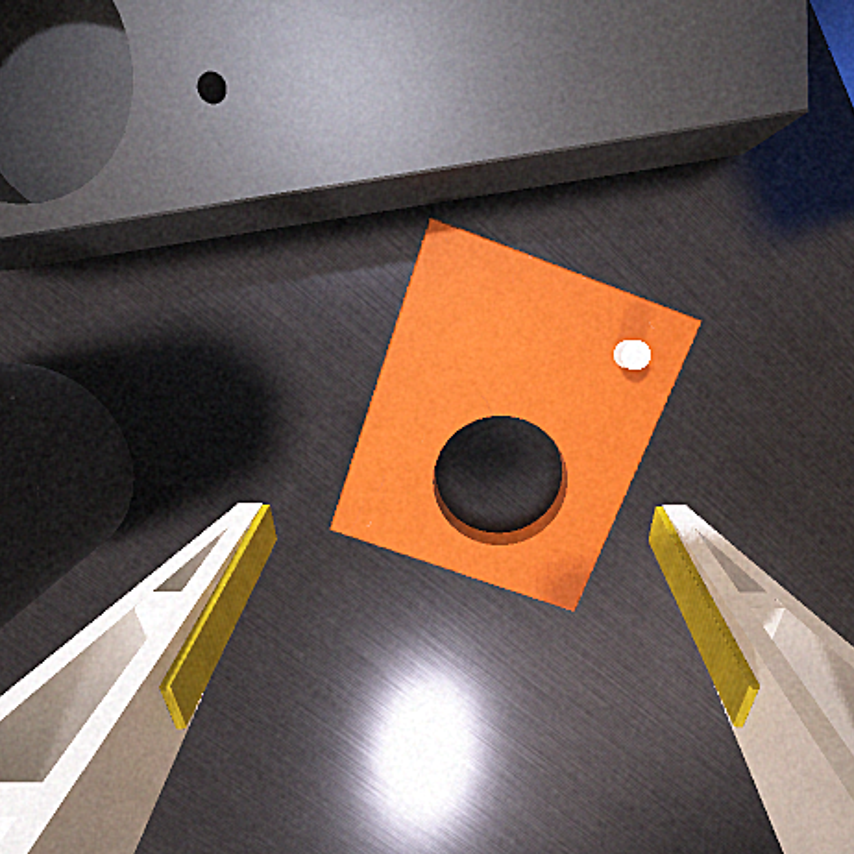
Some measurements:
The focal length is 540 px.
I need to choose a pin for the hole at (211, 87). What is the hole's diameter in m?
0.006
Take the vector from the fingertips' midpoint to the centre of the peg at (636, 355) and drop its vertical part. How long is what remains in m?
0.053
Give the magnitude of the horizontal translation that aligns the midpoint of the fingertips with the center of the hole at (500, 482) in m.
0.010
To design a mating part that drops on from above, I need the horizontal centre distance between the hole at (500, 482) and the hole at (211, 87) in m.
0.110
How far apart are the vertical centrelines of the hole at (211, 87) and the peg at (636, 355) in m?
0.110
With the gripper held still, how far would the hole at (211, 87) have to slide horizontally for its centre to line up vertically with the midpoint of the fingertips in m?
0.102
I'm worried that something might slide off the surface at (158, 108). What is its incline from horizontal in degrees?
0
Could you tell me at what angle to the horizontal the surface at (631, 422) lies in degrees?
0
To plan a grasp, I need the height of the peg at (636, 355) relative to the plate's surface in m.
0.008
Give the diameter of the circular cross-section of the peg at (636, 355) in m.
0.007
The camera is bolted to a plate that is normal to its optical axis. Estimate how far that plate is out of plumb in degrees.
78
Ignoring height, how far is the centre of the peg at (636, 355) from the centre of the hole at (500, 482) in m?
0.048
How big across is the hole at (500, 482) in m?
0.038
